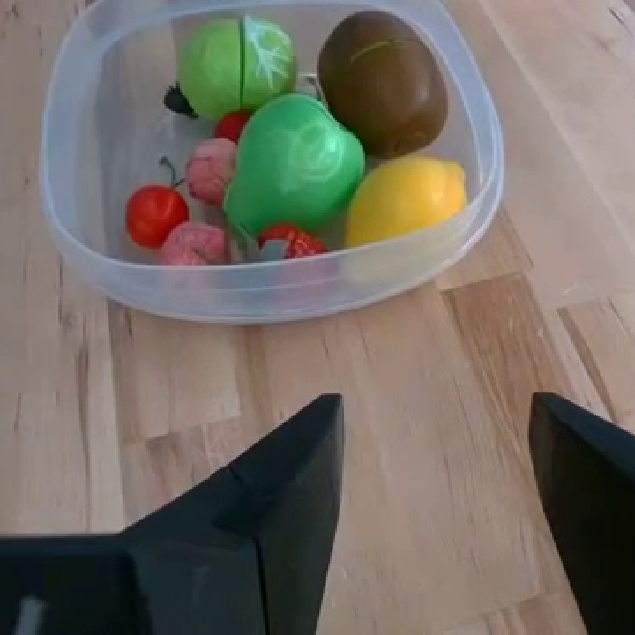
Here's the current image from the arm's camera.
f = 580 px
### In a copy of this image mirrored left-to-right, is the tupperware to the left or right of the yellow lemon?
right

### Would it be wrong to say the tupperware is in the right half of the picture?
yes

